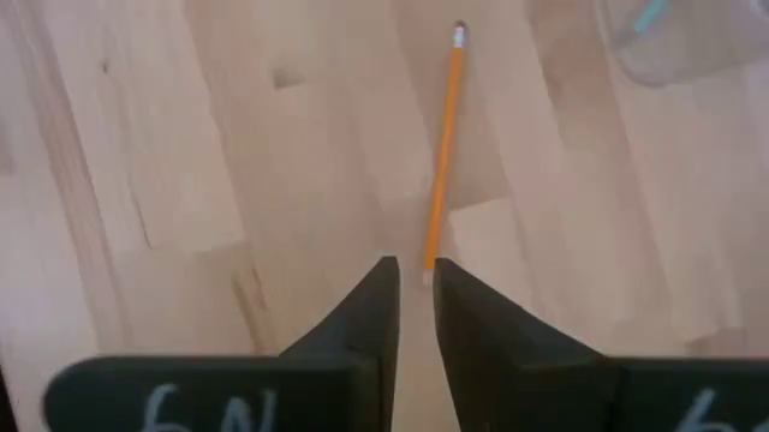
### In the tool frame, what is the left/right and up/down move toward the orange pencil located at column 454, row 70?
It's 4.0 centimetres right and 5.6 centimetres up in the gripper's frame.

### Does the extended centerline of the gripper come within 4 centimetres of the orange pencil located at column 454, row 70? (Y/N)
N.

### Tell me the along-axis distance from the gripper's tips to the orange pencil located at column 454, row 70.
The orange pencil located at column 454, row 70 is 19.5 centimetres ahead.

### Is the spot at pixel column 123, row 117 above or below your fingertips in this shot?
In the shot, the spot at pixel column 123, row 117 is above the fingertips.

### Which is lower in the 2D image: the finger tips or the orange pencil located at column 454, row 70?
The finger tips are lower in the 2D image.

